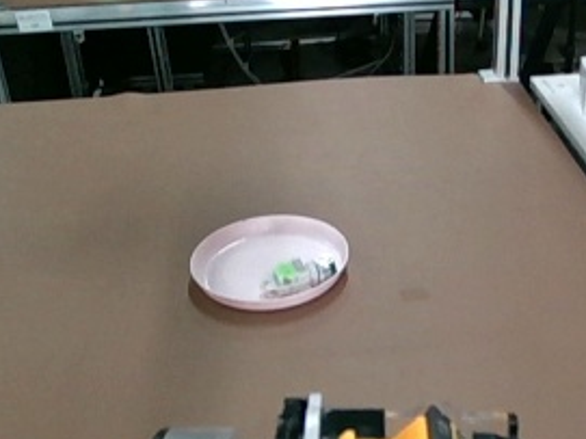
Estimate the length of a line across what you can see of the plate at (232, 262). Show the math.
Real span ≈ 18.1 cm
Edges: (191, 262), (347, 262)
Apparent span = 347 - 191 = 156 px
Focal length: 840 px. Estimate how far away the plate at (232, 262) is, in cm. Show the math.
Depth = focal length × real span / apparent span = 840 × 18.1 / 156 = 97.5 cm
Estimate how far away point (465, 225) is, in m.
1.07
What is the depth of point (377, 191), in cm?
114.8
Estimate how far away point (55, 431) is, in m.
0.76
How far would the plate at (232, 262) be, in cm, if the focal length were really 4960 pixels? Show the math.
Depth = focal length × real span / apparent span = 4960 × 18.1 / 156 = 575.5 cm
